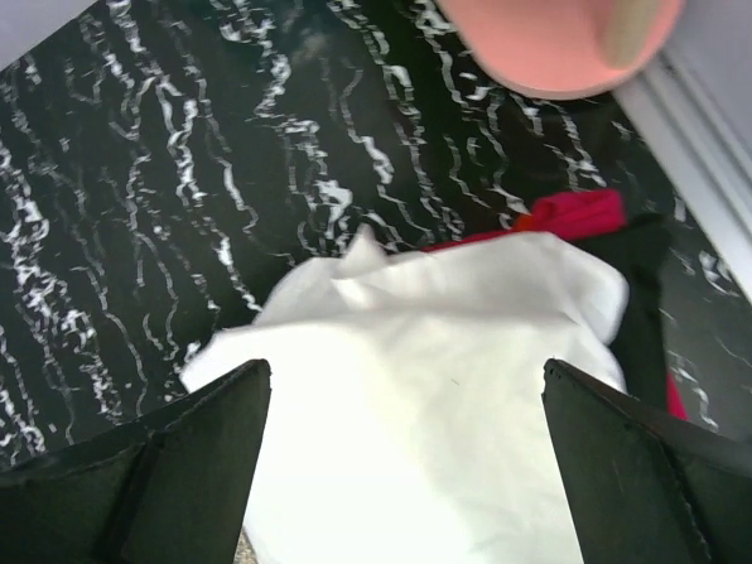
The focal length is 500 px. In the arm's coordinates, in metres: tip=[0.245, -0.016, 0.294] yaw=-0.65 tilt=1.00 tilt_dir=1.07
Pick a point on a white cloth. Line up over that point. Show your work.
White cloth: at (408, 476)
Where the gripper would land: (455, 369)
Offset right in the picture ≈ -0.032 m
Offset up in the picture ≈ -0.062 m
Picture right, in the arm's axes = (cos(yaw), sin(yaw)) = (cos(-0.65), sin(-0.65)) = (0.796, -0.605)
Picture up, in the arm's axes = (-sin(yaw), cos(yaw)) = (0.605, 0.796)
Move = offset right × picture right + offset up × picture up = -0.032 × (0.796, -0.605) + (-0.062) × (0.605, 0.796) = (-0.063, -0.030) m
Target = tip + move = (0.245, -0.016) + (-0.063, -0.030) = (0.182, -0.046) m
Length of the move = √((-0.063)² + (-0.030)²) = 0.070 m
Lined up before moving (within 0.02 m)? 0.070 ≥ 0.02, so no
